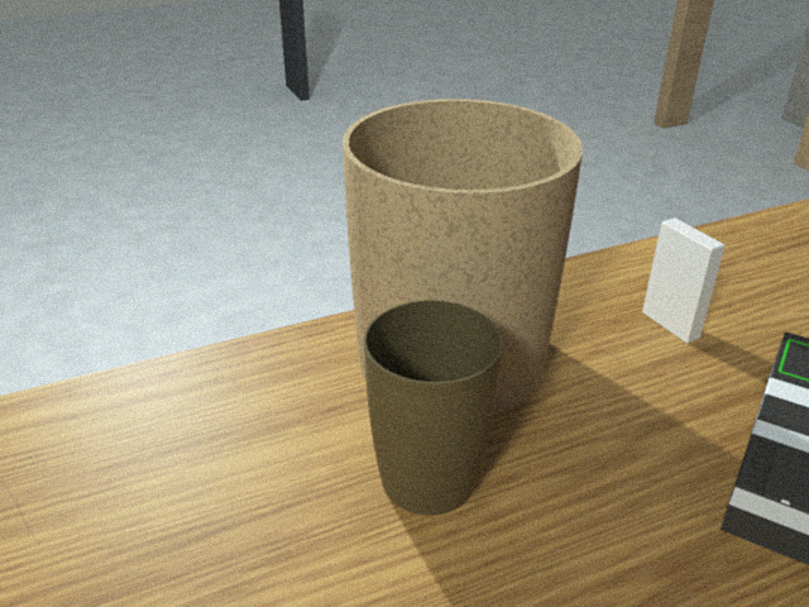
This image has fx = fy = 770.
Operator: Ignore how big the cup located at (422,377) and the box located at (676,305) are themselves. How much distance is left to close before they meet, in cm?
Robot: 17.8cm
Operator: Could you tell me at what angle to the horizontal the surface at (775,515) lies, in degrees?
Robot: 90 degrees
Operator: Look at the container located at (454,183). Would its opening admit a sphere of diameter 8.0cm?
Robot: yes
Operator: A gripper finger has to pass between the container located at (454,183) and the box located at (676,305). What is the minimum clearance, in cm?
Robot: 8.1cm
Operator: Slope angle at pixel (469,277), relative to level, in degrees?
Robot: 89 degrees
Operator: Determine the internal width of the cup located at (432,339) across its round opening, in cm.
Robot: 6.2cm
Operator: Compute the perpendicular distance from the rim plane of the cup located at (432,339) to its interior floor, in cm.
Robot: 9.0cm
